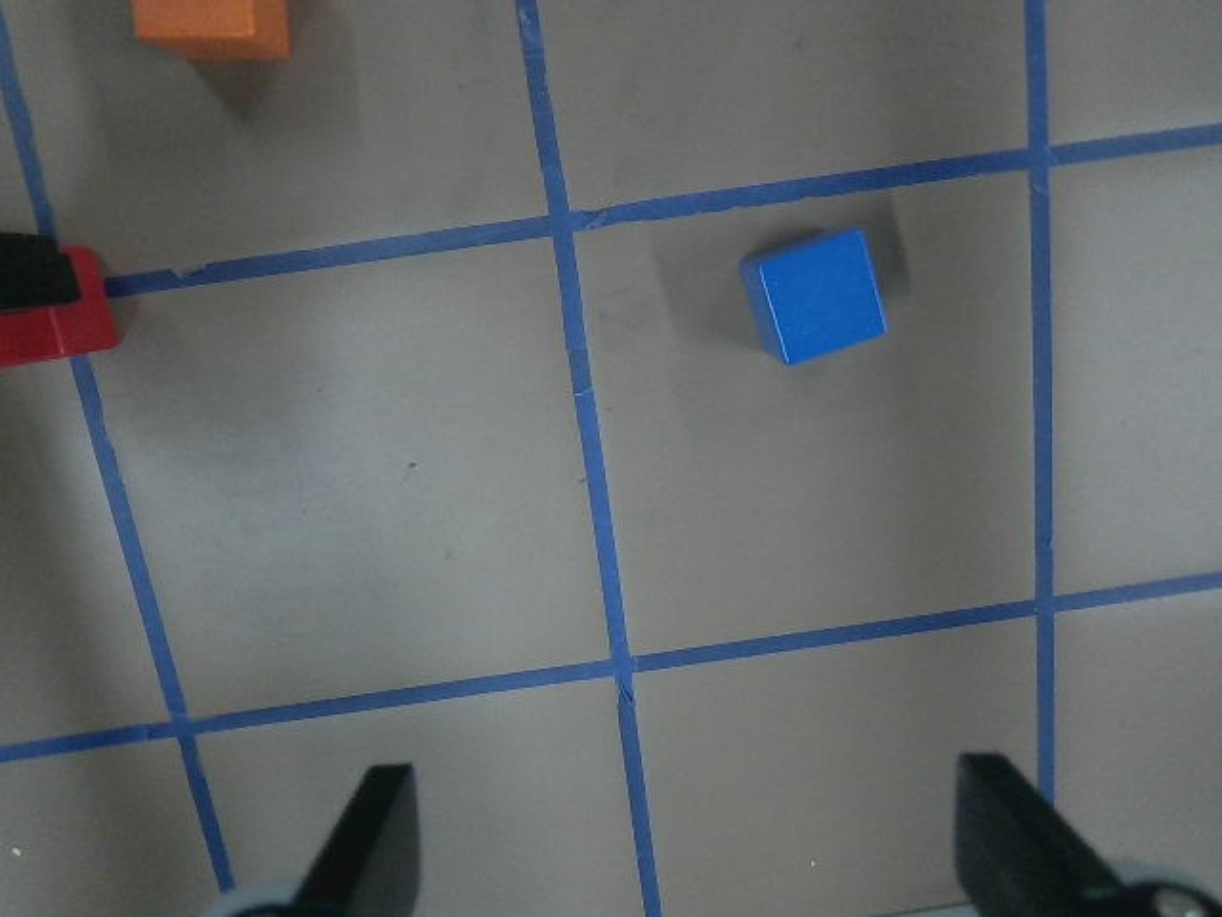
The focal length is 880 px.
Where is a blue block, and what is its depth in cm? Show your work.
Pixel: (816, 304)
Edge pixels: (800, 243), (829, 351)
Apparent size = √((829 - 800)² + (351 - 243)²) = 112 px
Physical size ≈ 5.1 cm
Distance from the camera = focal length · physical size / apparent size = 880 · 5.1 / 112 = 40.1 cm
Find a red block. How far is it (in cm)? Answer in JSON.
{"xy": [48, 333], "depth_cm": 38.7}
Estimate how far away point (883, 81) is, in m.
0.425
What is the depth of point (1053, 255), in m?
0.448
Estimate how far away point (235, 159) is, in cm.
42.1
